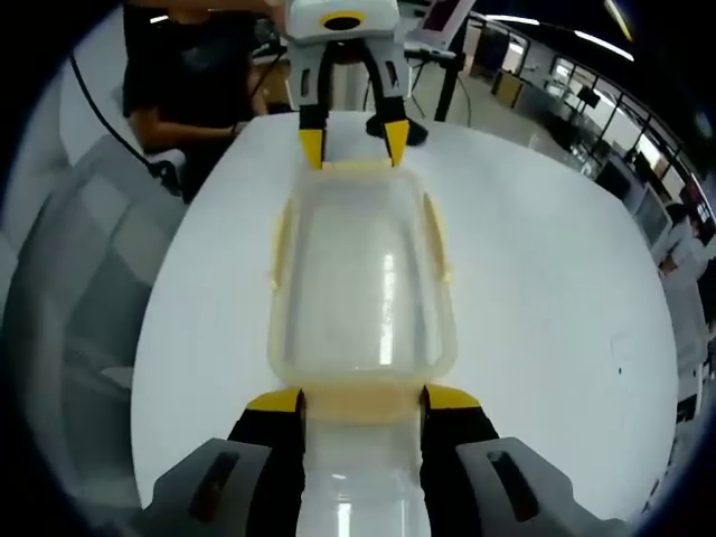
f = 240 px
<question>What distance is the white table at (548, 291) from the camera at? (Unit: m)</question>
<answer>About 0.211 metres</answer>
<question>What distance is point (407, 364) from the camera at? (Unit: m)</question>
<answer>About 0.161 metres</answer>
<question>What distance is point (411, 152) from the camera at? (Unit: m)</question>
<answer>About 0.312 metres</answer>
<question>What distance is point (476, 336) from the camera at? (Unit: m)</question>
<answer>About 0.183 metres</answer>
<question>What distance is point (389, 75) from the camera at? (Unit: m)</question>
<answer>About 0.139 metres</answer>
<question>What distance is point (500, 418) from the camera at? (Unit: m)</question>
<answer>About 0.147 metres</answer>
